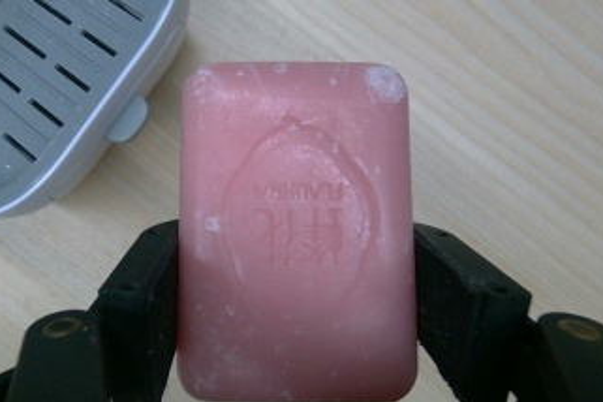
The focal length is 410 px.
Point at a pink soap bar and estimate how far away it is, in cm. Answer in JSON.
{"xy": [297, 331], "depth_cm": 8.4}
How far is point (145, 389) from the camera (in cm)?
7.3
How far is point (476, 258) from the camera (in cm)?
8.0
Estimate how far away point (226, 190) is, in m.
0.086
